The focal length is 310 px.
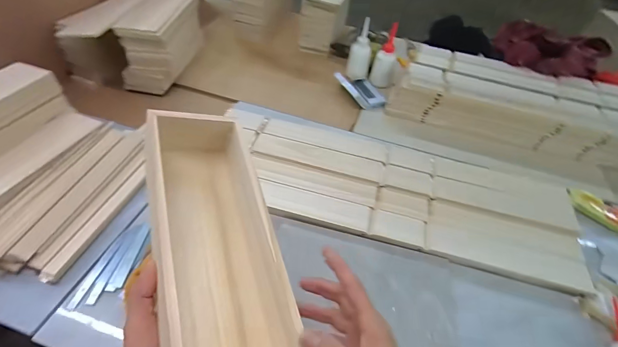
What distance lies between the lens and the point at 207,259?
318 millimetres

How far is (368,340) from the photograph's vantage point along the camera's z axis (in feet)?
0.841

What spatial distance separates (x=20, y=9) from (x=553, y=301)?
3.860 ft

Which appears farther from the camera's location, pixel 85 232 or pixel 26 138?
pixel 26 138

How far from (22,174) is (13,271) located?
159mm

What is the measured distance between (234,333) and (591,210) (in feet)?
2.445

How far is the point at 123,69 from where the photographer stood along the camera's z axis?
76.1 centimetres

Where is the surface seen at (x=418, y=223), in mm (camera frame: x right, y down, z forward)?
(199, 90, 564)

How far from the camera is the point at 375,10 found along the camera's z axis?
233.5 cm

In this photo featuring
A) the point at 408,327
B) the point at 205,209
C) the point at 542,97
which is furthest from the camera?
the point at 542,97

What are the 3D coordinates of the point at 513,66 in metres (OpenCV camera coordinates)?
(0.586, -0.308, 0.887)

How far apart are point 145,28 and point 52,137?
1.011 ft

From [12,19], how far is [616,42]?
2.093 m

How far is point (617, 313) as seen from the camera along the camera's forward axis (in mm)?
483

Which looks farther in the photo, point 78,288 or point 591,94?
point 591,94

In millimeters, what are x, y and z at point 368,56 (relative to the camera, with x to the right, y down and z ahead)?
(168, -330, 875)

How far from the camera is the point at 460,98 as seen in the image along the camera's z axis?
0.743m

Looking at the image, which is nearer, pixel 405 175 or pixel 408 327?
pixel 408 327

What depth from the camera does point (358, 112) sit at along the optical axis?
800 millimetres

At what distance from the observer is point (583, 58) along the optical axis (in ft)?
2.744

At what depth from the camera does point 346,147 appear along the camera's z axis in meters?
0.681

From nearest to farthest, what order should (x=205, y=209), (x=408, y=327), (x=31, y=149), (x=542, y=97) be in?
(x=205, y=209) → (x=408, y=327) → (x=31, y=149) → (x=542, y=97)

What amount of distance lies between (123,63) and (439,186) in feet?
2.550
